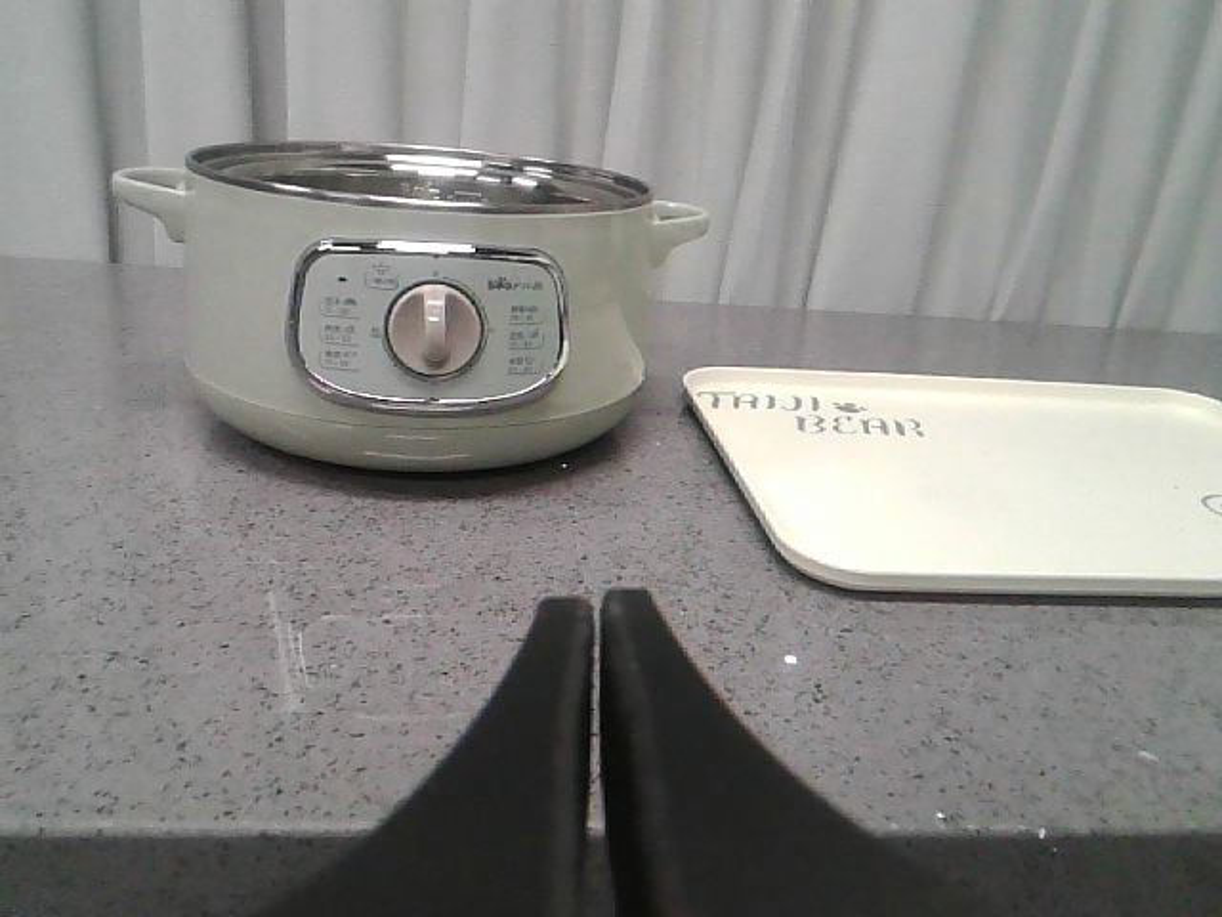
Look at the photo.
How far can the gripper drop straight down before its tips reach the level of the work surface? approximately 12.4 cm
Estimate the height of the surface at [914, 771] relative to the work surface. approximately 0.0 cm
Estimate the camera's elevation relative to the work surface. approximately 19.4 cm
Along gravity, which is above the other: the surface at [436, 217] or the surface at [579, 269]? the surface at [436, 217]
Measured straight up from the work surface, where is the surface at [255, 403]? approximately 3.9 cm
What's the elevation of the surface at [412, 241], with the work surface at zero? approximately 11.9 cm
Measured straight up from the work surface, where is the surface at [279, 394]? approximately 4.6 cm
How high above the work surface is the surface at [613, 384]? approximately 4.6 cm
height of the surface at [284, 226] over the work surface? approximately 12.0 cm
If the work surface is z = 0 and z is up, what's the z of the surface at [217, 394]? approximately 3.6 cm
